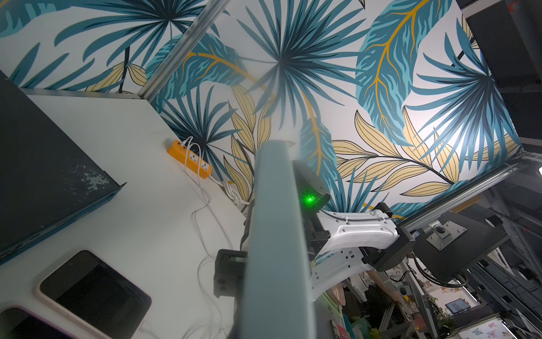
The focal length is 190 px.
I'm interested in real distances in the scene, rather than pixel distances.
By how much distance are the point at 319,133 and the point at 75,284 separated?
69.4 cm

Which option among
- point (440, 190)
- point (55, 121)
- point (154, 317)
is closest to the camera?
point (154, 317)

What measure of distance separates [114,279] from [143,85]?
619 mm

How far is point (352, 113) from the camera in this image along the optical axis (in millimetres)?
666

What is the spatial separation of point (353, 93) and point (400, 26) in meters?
0.21

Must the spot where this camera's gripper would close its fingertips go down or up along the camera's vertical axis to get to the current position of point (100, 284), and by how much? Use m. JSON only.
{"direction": "down", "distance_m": 0.125}

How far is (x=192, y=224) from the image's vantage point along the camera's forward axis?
533mm

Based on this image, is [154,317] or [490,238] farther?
[490,238]

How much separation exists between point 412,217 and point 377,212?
1.629ft

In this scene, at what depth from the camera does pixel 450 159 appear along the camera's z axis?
67.8 cm

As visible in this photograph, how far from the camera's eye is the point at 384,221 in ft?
1.26

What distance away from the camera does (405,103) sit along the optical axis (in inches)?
25.16

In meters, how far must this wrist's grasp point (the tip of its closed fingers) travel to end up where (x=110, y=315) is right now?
0.36

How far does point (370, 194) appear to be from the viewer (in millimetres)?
751

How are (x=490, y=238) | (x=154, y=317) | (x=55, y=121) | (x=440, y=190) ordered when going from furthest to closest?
1. (x=440, y=190)
2. (x=490, y=238)
3. (x=55, y=121)
4. (x=154, y=317)

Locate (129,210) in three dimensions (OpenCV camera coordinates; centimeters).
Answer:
(-31.1, 8.6, 41.6)

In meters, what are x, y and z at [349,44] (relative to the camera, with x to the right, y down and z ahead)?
(0.252, -0.374, 0.609)

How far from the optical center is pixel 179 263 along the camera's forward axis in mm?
440

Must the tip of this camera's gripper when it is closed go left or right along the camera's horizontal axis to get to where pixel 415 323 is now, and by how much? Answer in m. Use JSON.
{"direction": "right", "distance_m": 0.048}

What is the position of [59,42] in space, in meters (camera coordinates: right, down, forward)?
(-0.434, -0.242, 0.389)

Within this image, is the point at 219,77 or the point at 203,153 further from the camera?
the point at 203,153

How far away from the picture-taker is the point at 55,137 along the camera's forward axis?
0.34 m

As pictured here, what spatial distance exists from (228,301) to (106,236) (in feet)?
1.01

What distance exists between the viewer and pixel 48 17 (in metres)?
0.35

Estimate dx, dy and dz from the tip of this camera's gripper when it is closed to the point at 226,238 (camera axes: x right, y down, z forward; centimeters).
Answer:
(-14.2, 16.2, 52.1)

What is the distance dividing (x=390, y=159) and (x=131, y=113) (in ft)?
2.94

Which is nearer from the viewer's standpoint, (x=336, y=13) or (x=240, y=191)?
(x=336, y=13)
